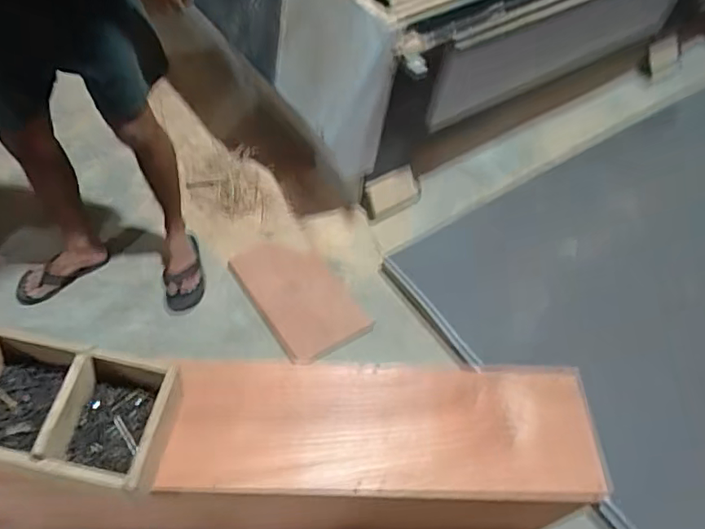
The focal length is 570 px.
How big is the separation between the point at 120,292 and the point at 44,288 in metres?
0.211

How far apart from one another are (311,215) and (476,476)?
1.050 m

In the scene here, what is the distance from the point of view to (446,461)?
41.89 inches

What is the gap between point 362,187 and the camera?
6.147ft

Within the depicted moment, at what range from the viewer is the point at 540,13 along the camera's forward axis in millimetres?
1679

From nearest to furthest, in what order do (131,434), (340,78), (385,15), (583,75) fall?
(131,434)
(385,15)
(340,78)
(583,75)

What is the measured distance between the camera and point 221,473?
0.959 m

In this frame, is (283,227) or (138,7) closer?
(138,7)

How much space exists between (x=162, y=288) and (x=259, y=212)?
15.31 inches

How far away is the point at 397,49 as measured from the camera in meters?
1.465

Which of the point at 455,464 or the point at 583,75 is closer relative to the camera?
the point at 455,464

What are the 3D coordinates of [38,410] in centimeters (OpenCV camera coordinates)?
(-54.2, 25.2, 93.1)

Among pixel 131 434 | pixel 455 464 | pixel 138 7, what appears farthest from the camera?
pixel 138 7

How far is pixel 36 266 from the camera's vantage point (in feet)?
5.159

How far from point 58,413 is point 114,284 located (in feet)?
2.639

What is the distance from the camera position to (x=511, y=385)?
1172 mm

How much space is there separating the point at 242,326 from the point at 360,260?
0.437 meters

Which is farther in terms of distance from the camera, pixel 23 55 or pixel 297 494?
pixel 23 55

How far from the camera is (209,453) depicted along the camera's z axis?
964mm

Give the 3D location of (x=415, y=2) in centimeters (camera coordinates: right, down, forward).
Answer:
(15.5, -66.2, 151.3)

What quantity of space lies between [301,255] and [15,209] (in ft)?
2.792

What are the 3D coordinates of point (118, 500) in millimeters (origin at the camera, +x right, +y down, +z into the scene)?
(-418, 423, 966)

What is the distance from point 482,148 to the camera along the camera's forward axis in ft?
8.120
